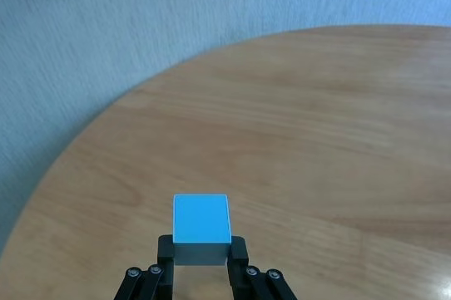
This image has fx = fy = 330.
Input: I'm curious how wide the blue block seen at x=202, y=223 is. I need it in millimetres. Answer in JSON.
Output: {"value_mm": 29}
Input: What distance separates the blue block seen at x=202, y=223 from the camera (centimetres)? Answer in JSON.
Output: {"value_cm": 17}
